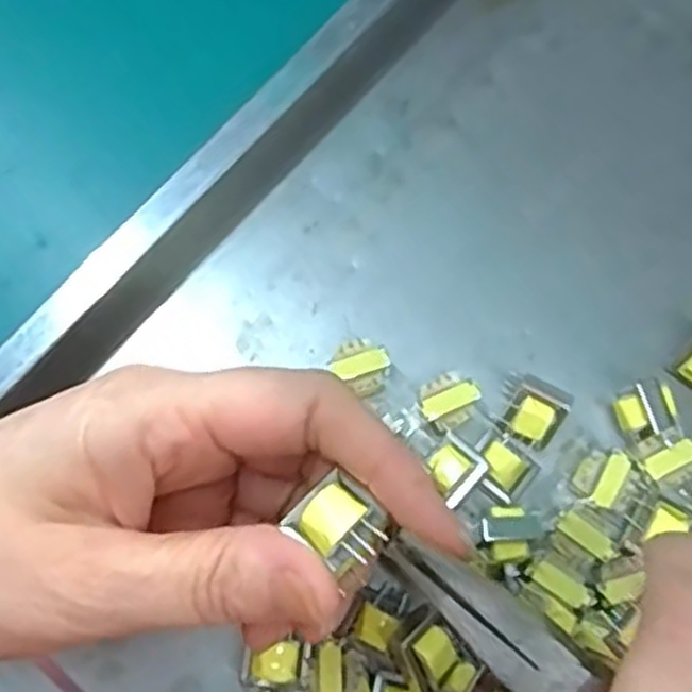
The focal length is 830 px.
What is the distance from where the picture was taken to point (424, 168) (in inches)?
11.36

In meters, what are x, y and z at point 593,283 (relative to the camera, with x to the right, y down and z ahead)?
(0.084, -0.021, 0.280)

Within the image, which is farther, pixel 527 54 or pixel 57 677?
pixel 527 54

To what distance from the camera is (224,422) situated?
0.175 meters

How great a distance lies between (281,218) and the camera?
0.283m

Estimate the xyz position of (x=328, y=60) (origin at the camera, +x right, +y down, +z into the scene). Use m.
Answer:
(-0.006, -0.096, 0.275)

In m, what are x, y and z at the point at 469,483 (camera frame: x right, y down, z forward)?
(0.036, 0.040, 0.243)

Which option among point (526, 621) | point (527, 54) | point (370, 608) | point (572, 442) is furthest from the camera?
point (527, 54)

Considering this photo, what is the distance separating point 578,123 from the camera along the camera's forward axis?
0.956 feet

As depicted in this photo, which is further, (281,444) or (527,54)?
(527,54)

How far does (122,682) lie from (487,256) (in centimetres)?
17.6

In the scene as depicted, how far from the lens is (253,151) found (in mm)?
271

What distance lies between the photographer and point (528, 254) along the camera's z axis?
282 mm

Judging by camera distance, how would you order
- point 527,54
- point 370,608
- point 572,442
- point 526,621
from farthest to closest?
1. point 527,54
2. point 572,442
3. point 370,608
4. point 526,621

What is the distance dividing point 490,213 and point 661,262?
6.0 centimetres

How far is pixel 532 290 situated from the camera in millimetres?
279

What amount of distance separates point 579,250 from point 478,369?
2.16 inches

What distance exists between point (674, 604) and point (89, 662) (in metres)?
0.173

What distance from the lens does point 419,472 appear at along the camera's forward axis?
0.578 ft

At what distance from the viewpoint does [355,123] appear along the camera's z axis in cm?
28.8

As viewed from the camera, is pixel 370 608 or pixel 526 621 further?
pixel 370 608

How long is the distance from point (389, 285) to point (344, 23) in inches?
3.50
